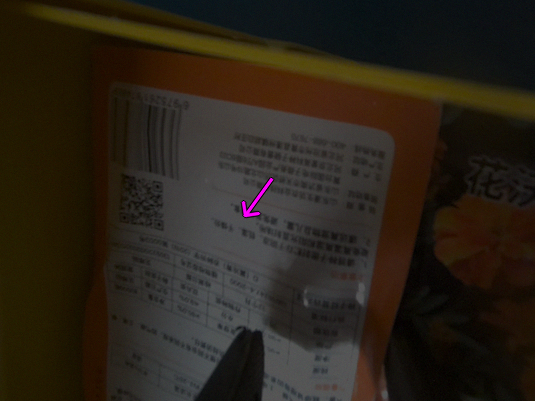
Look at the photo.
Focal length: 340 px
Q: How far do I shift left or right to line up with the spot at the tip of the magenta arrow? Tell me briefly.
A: Close to 0.9 inches left.
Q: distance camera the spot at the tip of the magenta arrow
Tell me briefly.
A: That's 3.6 inches.
